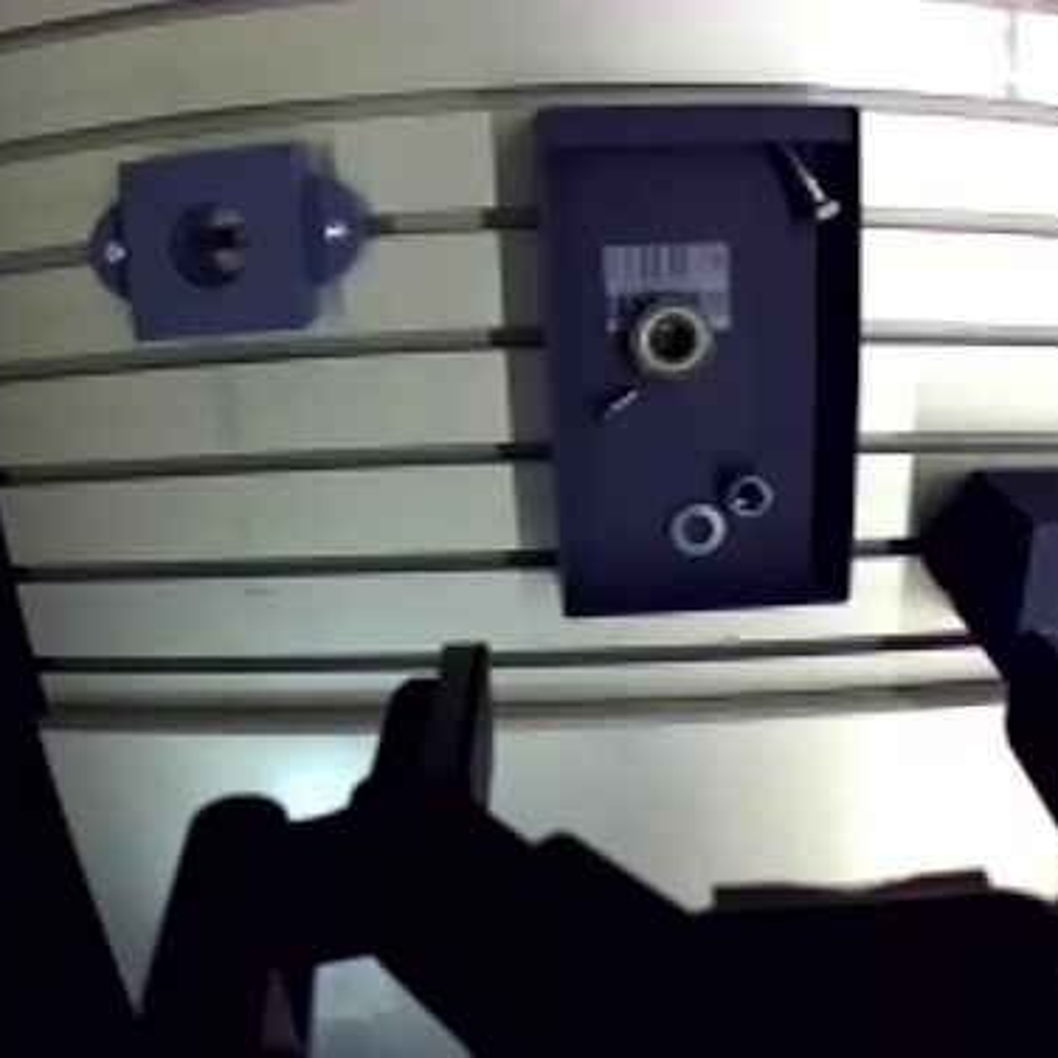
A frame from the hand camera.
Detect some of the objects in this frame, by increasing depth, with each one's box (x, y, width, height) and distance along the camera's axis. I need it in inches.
1. small metal ring: [630, 301, 85, 79]; 16.9 in
2. small metal ring: [723, 473, 54, 45]; 18.2 in
3. dark blue box: [535, 107, 326, 509]; 18.2 in
4. small metal ring: [670, 504, 59, 53]; 18.5 in

